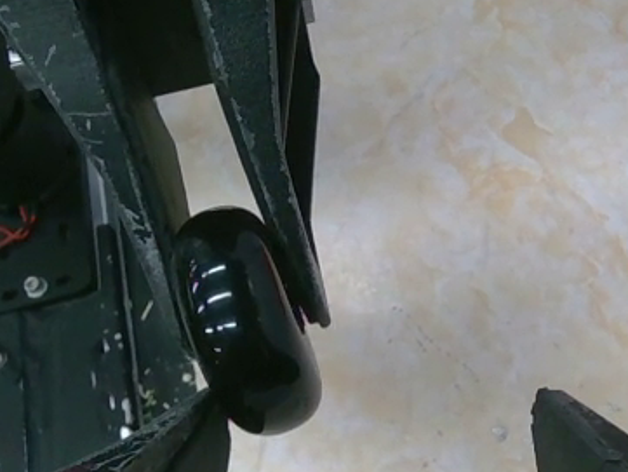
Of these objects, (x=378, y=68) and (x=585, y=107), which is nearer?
(x=585, y=107)

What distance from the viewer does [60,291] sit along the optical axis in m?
0.451

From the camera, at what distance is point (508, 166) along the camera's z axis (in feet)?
1.450

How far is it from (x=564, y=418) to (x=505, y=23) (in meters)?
0.436

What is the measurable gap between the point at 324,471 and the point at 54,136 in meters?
0.277

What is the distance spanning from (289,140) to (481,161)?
30.6 cm

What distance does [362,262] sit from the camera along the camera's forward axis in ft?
1.411

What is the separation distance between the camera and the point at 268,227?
0.148 metres

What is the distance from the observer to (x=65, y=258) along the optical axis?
0.462 meters

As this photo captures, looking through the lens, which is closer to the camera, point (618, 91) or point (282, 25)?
point (282, 25)

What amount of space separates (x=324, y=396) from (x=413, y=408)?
0.053 m

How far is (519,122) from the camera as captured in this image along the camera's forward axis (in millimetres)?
456

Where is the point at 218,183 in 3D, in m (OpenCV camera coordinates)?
(-0.063, -0.034, 0.480)

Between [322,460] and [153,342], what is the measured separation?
0.448 feet

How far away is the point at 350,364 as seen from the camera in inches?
15.78

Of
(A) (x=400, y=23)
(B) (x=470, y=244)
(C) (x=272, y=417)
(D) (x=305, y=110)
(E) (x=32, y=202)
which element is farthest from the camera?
(A) (x=400, y=23)

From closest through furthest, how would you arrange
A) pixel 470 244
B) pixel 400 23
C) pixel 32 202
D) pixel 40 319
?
1. pixel 470 244
2. pixel 40 319
3. pixel 32 202
4. pixel 400 23

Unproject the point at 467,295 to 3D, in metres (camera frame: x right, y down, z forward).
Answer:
(0.093, 0.036, 0.406)

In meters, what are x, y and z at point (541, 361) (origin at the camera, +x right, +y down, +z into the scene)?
(0.132, 0.072, 0.378)

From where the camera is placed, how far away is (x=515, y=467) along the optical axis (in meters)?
0.354

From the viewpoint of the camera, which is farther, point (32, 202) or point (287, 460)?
point (32, 202)

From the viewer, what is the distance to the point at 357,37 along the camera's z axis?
0.516m

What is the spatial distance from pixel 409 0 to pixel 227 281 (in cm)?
44.2
